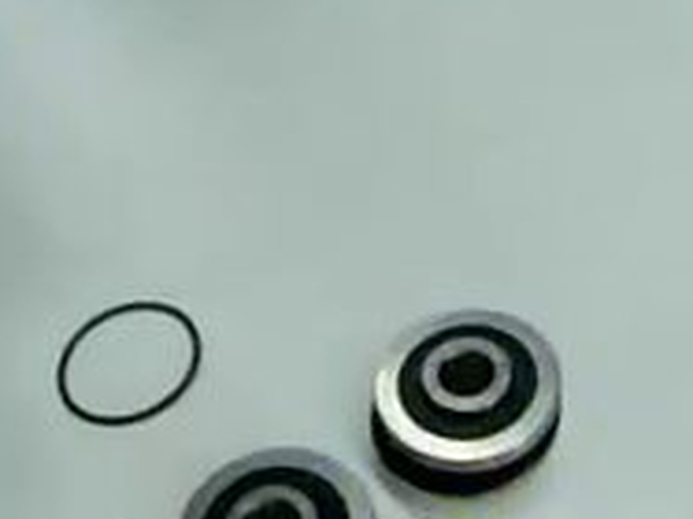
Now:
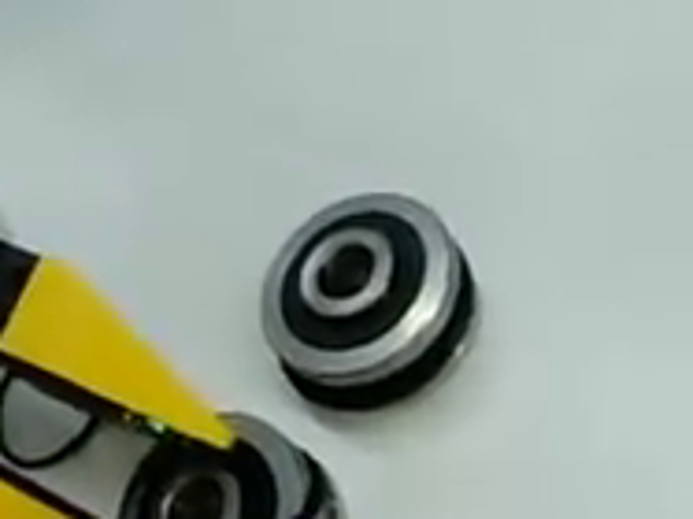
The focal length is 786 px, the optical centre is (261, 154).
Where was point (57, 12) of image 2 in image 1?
[233, 5]
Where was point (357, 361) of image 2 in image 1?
[448, 451]
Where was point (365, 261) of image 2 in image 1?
[485, 371]
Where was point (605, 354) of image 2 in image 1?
out of view
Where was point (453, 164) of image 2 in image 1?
[571, 313]
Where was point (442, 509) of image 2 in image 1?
out of view
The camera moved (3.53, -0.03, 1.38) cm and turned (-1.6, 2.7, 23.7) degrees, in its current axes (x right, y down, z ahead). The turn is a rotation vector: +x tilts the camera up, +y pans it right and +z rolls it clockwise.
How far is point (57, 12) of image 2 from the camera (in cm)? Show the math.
Match in image 1: (233, 5)
Lens distortion: too large to triangulate
Depth ~ 35.9 cm
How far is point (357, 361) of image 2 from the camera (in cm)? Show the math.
Match in image 1: (448, 451)
Lens distortion: too large to triangulate
Depth ~ 14.2 cm
